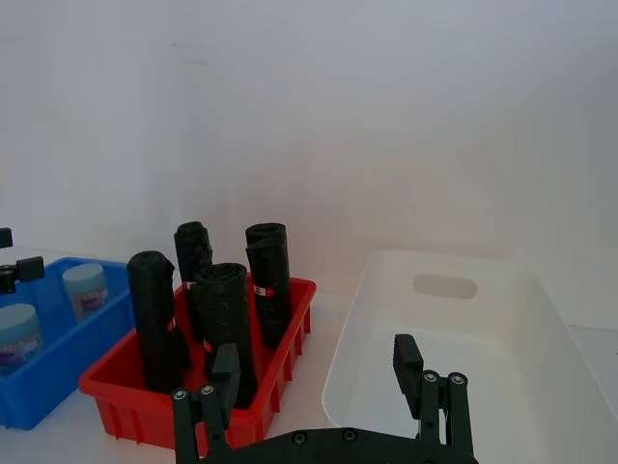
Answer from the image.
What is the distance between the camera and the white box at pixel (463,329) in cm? approximately 49.6cm
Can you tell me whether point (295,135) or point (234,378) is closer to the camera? point (234,378)
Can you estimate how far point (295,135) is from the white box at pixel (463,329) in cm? approximately 34.9cm
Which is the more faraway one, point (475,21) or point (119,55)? point (119,55)
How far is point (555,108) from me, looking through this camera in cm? approximately 44.4cm
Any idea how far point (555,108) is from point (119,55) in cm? approximately 60.8cm
